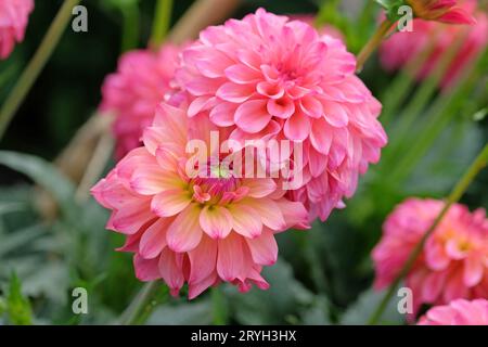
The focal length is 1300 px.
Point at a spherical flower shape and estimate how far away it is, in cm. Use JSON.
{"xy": [194, 210], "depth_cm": 64.6}
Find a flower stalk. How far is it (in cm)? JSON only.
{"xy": [373, 43], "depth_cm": 69.9}
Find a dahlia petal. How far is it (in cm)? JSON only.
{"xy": [203, 260], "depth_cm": 63.8}
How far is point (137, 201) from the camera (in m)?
0.64
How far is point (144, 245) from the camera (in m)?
0.64
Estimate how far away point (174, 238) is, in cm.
62.7
